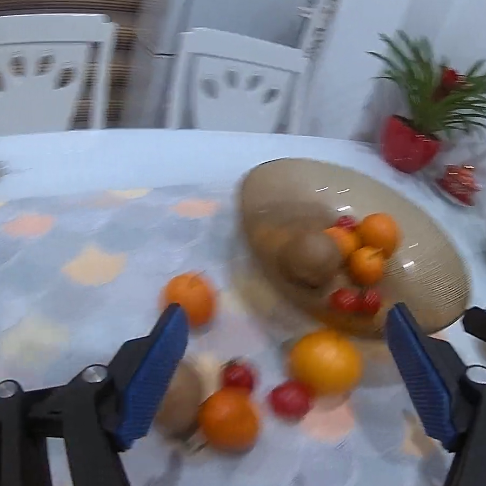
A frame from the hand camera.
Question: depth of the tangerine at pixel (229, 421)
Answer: 17.7 cm, roughly.

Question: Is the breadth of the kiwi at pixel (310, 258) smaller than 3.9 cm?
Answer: no

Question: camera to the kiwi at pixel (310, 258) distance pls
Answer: I'd estimate 32.4 cm.

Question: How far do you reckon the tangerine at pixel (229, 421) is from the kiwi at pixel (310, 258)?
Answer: The distance is about 18.1 cm.

